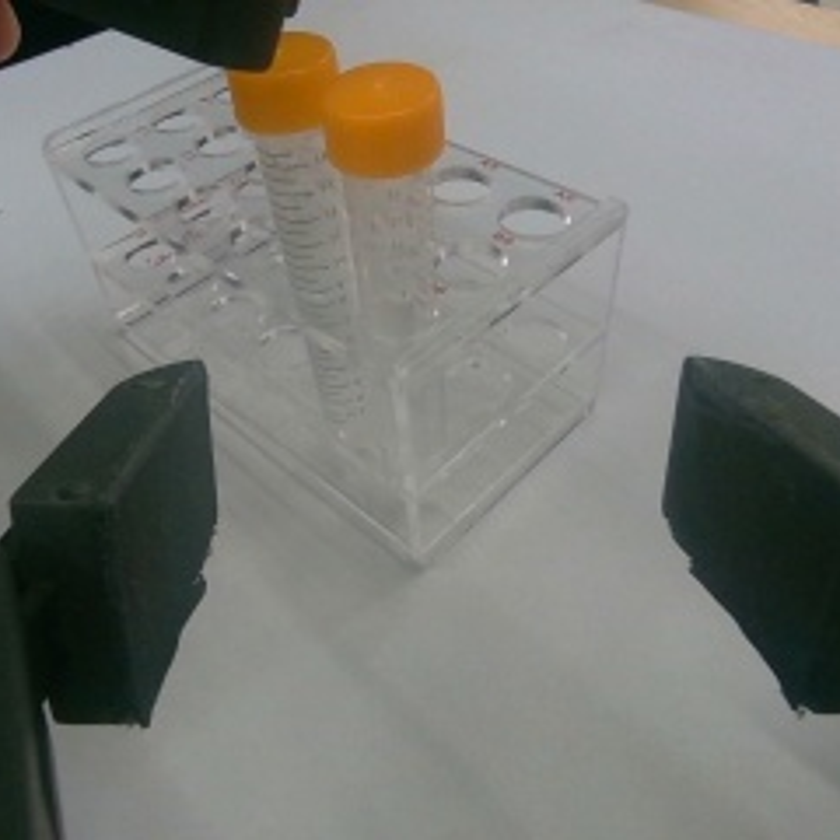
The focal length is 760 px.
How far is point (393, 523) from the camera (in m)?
0.20
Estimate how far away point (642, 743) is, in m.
0.17
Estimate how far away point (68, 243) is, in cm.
32.4
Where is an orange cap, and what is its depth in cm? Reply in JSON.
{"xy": [379, 110], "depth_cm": 12.4}
